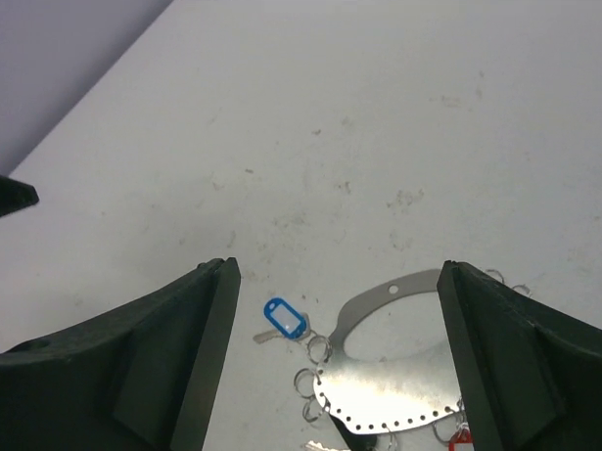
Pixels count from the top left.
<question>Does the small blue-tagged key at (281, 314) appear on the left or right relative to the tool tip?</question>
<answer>Left.</answer>
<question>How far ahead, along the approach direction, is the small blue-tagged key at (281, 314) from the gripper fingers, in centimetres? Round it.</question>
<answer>10 cm.</answer>
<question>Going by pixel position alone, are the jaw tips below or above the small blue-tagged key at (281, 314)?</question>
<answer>Above.</answer>
